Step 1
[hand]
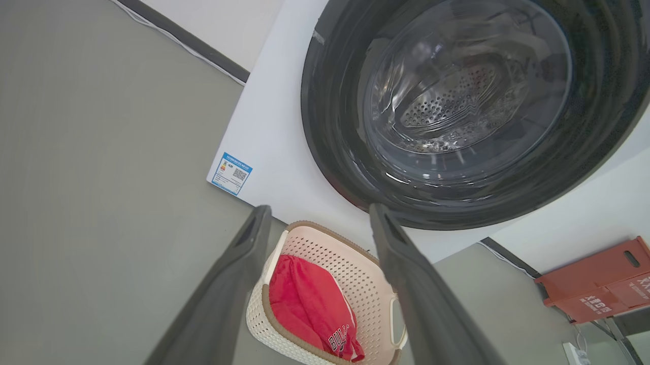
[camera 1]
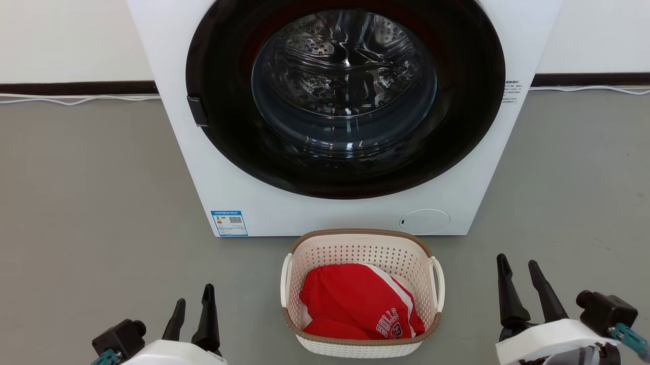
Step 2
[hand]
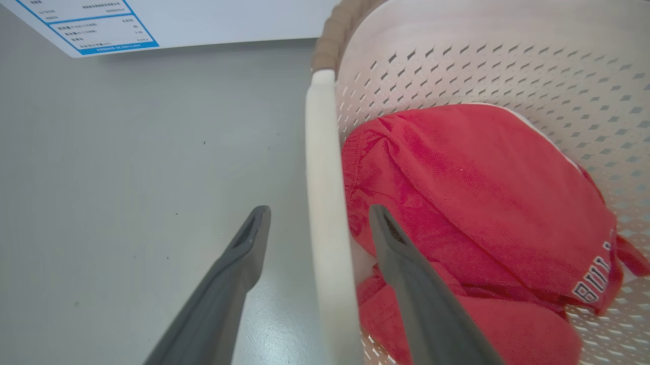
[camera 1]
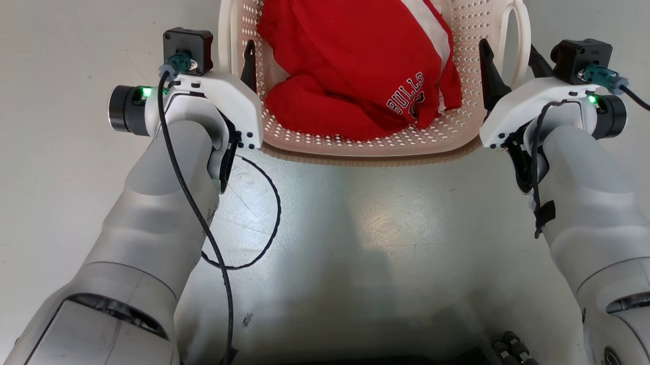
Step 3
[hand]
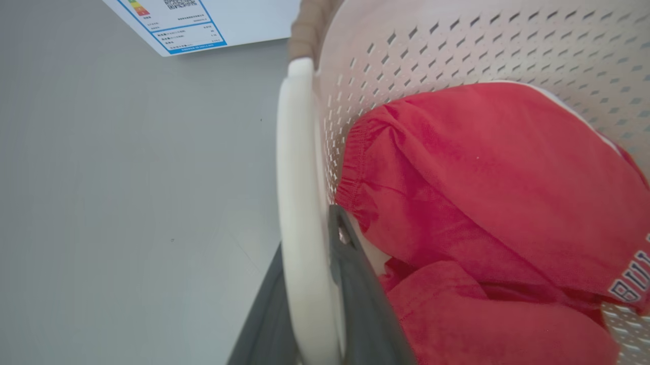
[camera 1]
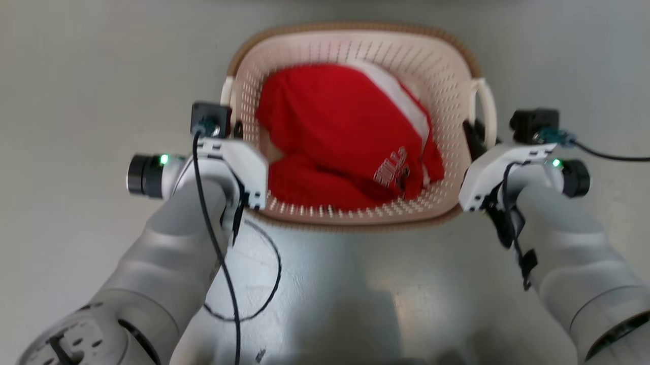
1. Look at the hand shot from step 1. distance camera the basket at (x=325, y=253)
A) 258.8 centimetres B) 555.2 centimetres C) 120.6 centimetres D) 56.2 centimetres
D) 56.2 centimetres
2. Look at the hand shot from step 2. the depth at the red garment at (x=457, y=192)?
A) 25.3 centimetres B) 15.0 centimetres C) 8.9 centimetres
B) 15.0 centimetres
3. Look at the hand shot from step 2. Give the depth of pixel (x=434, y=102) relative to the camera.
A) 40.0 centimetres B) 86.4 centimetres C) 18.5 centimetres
C) 18.5 centimetres
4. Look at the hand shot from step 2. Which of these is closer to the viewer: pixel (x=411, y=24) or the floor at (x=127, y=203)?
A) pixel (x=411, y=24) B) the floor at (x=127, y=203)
A) pixel (x=411, y=24)
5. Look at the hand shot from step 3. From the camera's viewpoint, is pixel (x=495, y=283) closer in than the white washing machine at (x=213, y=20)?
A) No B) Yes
B) Yes
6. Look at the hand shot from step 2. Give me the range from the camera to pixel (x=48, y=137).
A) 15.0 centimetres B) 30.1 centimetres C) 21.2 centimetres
C) 21.2 centimetres
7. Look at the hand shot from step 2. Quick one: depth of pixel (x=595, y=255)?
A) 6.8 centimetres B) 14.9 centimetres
B) 14.9 centimetres
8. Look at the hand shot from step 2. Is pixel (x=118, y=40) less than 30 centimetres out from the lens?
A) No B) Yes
B) Yes
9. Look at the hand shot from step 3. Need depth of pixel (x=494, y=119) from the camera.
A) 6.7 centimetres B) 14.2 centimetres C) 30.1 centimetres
B) 14.2 centimetres
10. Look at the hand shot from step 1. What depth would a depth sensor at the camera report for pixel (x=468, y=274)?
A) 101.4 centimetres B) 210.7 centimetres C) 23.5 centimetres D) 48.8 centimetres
A) 101.4 centimetres
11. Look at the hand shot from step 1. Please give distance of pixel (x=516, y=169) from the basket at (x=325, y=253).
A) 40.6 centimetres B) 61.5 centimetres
A) 40.6 centimetres
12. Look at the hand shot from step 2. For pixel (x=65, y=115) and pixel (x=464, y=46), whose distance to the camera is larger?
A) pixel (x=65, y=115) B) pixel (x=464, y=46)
A) pixel (x=65, y=115)
